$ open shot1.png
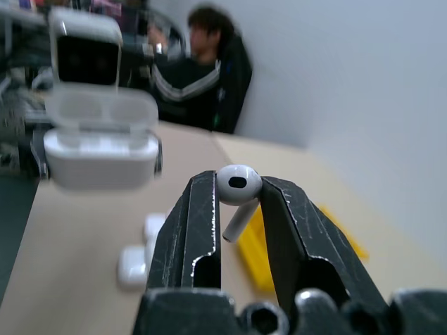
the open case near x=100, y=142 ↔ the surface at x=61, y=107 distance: 24 mm.
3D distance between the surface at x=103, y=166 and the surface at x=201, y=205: 83 mm.
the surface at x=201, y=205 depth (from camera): 71 mm.
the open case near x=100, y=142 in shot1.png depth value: 133 mm.
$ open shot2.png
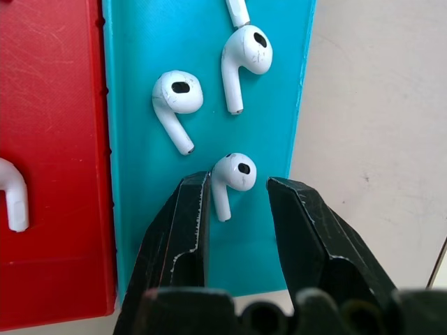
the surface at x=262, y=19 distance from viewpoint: 98 mm.
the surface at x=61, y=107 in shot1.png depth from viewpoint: 130 mm.
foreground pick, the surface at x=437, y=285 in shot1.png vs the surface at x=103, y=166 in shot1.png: The surface at x=103, y=166 in shot1.png.
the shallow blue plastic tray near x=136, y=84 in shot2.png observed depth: 87 mm.
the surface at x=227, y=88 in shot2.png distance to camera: 98 mm.
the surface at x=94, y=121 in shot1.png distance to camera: 135 mm.
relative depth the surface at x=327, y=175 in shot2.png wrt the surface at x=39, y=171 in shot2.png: 42 mm.
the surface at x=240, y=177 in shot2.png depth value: 95 mm.
